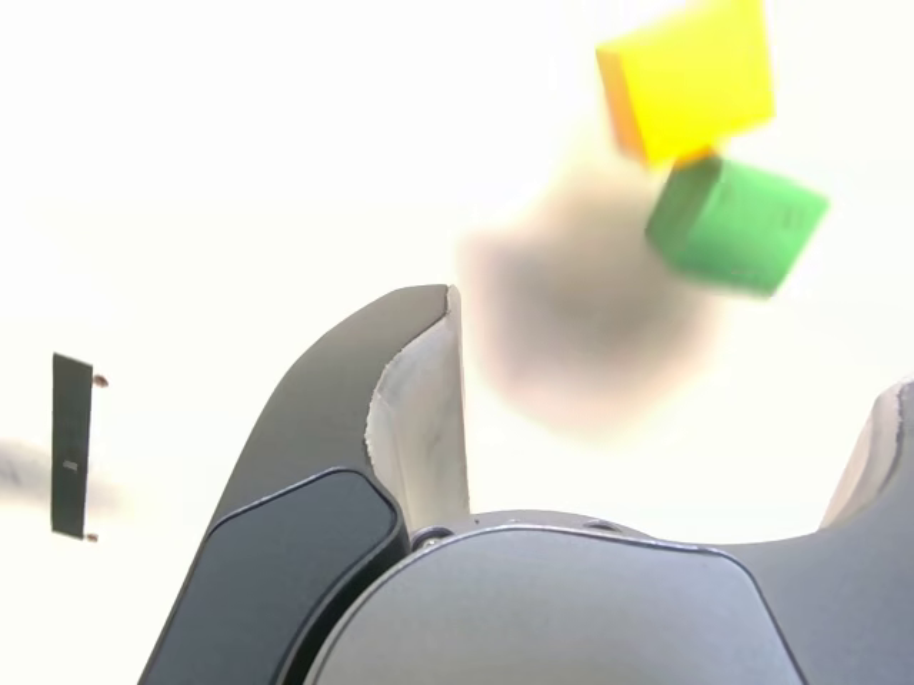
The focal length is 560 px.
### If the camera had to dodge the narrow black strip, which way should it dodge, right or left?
Right.

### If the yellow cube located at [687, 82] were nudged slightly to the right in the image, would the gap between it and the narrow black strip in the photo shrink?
No.

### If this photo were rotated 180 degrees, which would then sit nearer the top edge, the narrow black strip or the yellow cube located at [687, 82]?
The narrow black strip.

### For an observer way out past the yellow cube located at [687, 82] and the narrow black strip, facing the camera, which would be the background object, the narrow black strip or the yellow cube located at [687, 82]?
The yellow cube.

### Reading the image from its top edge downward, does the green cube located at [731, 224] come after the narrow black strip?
No.

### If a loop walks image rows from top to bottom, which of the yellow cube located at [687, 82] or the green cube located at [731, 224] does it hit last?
The green cube.

